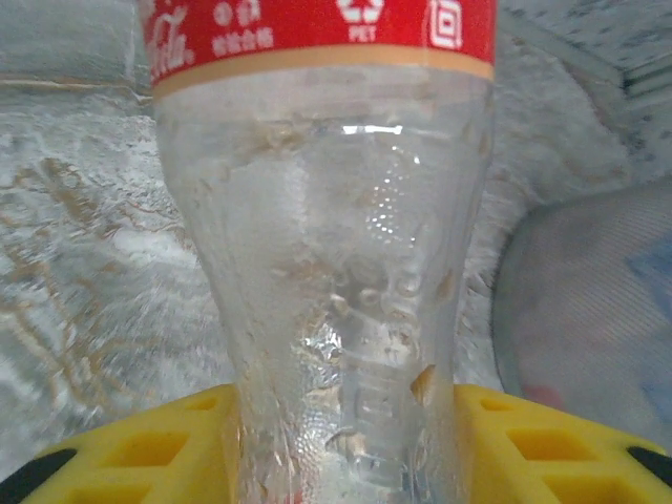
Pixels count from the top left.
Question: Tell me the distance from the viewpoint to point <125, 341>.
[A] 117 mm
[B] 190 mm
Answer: B

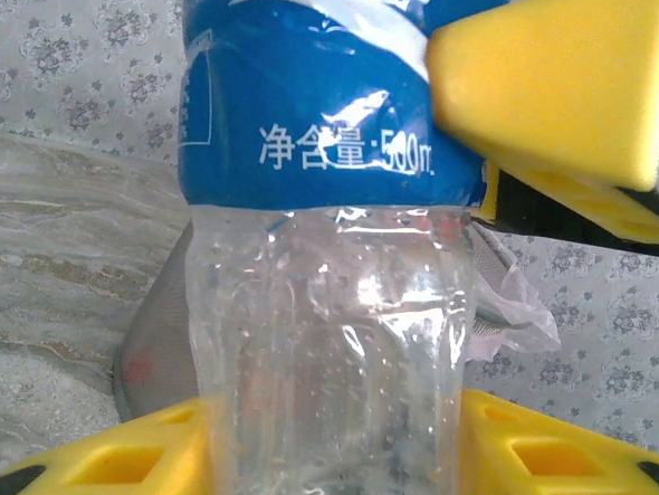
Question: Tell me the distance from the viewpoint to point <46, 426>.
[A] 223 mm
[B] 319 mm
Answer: B

